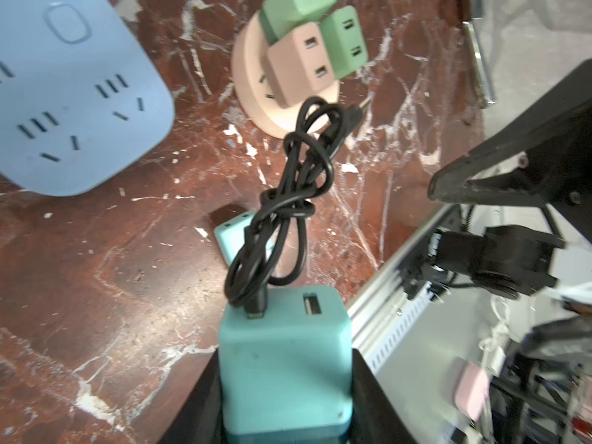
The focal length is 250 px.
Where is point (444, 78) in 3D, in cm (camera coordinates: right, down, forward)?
(24.8, -22.3, 41.4)

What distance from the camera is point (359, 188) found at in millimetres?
325

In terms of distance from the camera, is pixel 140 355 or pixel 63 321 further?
pixel 140 355

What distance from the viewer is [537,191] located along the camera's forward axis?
0.13 metres

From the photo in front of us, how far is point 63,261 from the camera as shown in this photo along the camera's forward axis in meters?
0.17

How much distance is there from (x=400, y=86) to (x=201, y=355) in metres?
0.40

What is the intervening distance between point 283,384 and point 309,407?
1.1 centimetres

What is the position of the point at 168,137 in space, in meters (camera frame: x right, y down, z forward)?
(-0.099, -0.062, 0.194)

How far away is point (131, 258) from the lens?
0.617 ft

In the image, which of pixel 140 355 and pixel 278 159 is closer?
pixel 140 355

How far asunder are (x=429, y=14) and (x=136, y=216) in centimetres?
46.7

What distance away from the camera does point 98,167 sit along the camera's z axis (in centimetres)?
14.8

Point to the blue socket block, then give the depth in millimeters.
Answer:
(49, 96), 133 millimeters

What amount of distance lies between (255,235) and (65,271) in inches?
6.75

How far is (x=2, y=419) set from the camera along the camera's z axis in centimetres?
15.7

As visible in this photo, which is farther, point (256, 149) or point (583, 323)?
point (256, 149)

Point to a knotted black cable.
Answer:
[286, 192]

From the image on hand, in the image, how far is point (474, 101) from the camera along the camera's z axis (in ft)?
1.59

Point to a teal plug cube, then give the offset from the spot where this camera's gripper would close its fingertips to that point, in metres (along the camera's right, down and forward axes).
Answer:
[285, 365], offset (-0.002, -0.012, -0.023)

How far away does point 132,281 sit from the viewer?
0.19 metres
